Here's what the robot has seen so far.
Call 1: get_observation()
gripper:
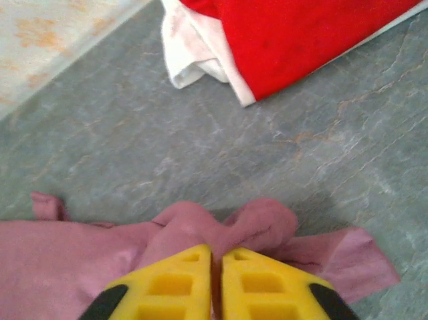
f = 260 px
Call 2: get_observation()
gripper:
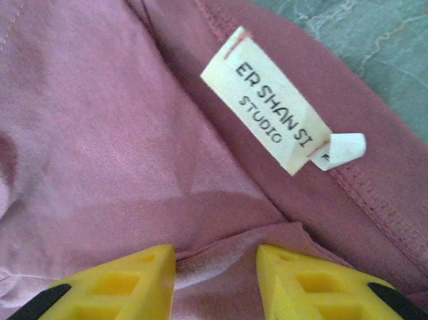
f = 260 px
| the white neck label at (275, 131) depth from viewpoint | 74 mm |
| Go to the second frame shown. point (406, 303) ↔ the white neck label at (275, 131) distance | 49 mm |
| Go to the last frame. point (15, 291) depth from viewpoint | 141 mm |
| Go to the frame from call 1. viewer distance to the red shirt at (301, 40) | 232 mm |
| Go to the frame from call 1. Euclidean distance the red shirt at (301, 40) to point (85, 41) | 310 mm |
